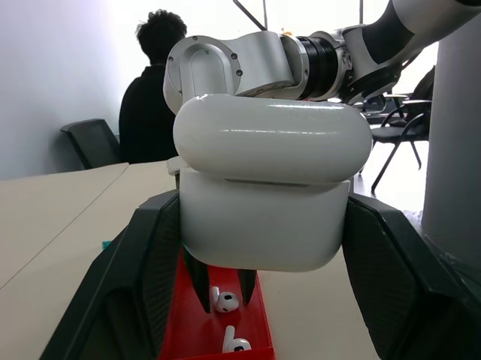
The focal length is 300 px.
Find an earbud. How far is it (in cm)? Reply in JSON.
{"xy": [226, 303], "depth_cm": 24.8}
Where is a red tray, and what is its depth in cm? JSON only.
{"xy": [194, 331], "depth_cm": 23.9}
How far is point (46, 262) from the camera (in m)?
0.375
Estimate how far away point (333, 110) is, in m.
0.079
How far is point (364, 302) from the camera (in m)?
0.078
